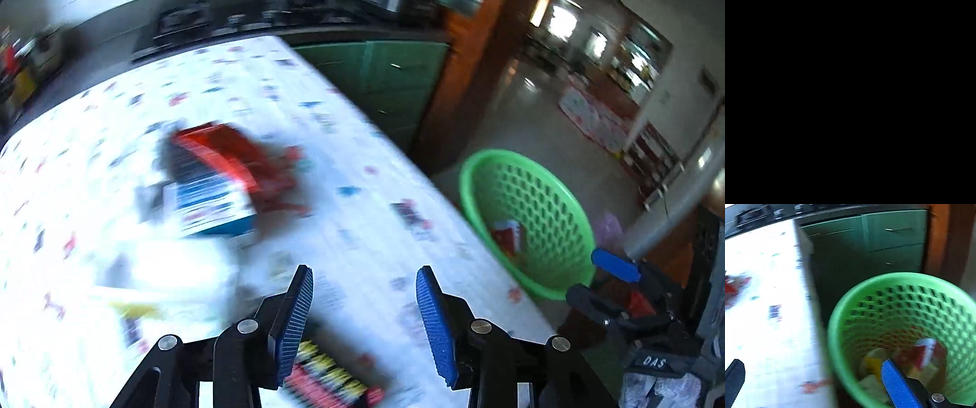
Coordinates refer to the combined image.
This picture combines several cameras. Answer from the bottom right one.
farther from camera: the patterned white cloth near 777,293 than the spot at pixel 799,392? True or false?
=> true
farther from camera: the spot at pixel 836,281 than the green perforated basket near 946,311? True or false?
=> true
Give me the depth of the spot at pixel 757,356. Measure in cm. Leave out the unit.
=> 21.0
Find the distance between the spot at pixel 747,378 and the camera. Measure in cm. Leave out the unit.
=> 18.5
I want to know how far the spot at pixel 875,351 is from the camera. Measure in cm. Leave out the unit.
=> 40.0
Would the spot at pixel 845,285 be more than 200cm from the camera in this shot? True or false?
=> false
